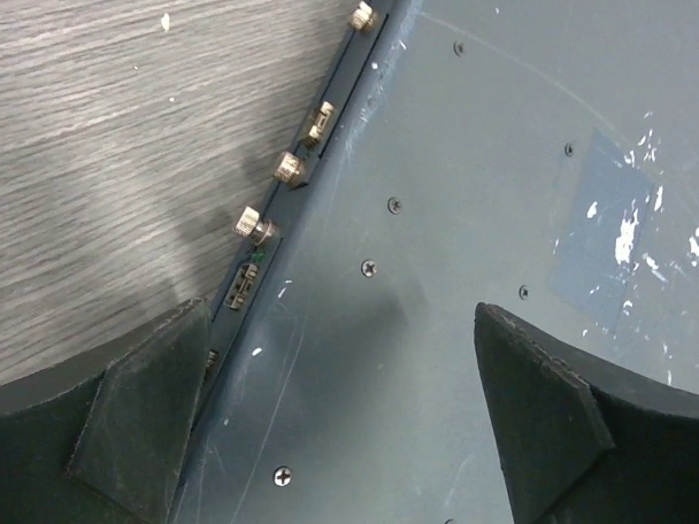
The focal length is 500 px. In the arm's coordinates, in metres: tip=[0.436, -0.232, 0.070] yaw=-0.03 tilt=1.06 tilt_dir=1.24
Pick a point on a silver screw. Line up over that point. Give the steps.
Silver screw: pixel (283, 475)
Spot straight below the gripper: (326, 310)
Gap right in the image ≈ -0.014 m
Gap up in the image ≈ -0.049 m
Image right, in the arm's axes = (cos(yaw), sin(yaw)) = (cos(-0.03), sin(-0.03)) = (1.000, -0.030)
Image up, in the arm's axes = (-sin(yaw), cos(yaw)) = (0.030, 1.000)
Move = gap right · image right + gap up · image up = -0.014 · (1.000, -0.030) + (-0.049) · (0.030, 1.000) = (-0.015, -0.049) m
Target = tip + move = (0.436, -0.232) + (-0.015, -0.049) = (0.421, -0.281) m
Distance to move = √((-0.015)² + (-0.049)²) = 0.051 m
Lined up before the move (within 0.02 m)? 0.051 ≥ 0.02, so no
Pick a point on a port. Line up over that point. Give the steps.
Port: pixel (246, 276)
Spot straight below the gripper: (326, 310)
Gap right in the image ≈ -0.023 m
Gap up in the image ≈ 0.011 m
Image right, in the arm's axes = (cos(yaw), sin(yaw)) = (cos(-0.03), sin(-0.03)) = (1.000, -0.030)
Image up, in the arm's axes = (-sin(yaw), cos(yaw)) = (0.030, 1.000)
Move = gap right · image right + gap up · image up = -0.023 · (1.000, -0.030) + 0.011 · (0.030, 1.000) = (-0.023, 0.012) m
Target = tip + move = (0.436, -0.232) + (-0.023, 0.012) = (0.413, -0.220) m
Distance to move = √((-0.023)² + 0.012²) = 0.026 m
Lined up before the move (within 0.02 m)? 0.026 ≥ 0.02, so no
